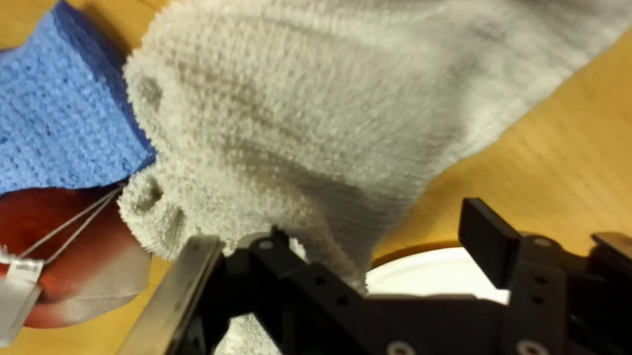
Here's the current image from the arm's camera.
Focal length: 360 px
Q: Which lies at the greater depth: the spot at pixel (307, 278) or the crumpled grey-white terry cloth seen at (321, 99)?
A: crumpled grey-white terry cloth seen at (321, 99)
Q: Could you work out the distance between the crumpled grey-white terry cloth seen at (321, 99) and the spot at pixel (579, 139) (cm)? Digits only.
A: 15.1
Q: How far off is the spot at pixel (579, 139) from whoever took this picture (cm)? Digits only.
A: 19.6
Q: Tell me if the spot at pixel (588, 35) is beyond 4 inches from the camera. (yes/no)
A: yes
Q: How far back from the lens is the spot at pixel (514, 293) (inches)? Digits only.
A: 3.5
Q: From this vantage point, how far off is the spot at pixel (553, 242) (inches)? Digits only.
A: 4.7
